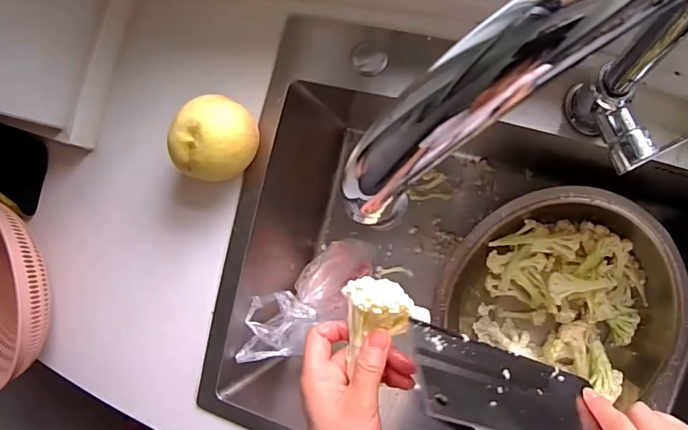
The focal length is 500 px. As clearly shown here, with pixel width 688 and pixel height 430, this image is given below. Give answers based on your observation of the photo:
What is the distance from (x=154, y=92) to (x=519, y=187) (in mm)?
485

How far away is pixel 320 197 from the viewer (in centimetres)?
70.8

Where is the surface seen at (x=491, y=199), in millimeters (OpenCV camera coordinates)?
(203, -19, 661)

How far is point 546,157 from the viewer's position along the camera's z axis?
0.64 metres

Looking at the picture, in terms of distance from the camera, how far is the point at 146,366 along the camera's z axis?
22.11 inches

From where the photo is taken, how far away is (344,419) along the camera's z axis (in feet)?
1.08

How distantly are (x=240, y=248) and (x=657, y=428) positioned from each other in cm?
43.1

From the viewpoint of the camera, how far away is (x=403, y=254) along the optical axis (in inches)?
26.91

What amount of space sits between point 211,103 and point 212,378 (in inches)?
11.78

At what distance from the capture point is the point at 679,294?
1.634ft

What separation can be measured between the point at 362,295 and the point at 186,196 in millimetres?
266

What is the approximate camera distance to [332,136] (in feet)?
2.26

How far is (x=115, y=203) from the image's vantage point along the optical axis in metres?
0.57

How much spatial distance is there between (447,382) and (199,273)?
32.9 cm

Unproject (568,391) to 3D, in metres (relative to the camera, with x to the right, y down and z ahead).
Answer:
(0.179, 0.145, 0.351)

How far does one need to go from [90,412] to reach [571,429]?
1088 millimetres

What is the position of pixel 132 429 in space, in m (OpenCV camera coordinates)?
(-0.539, 0.564, 1.101)

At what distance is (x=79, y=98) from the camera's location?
20.81 inches
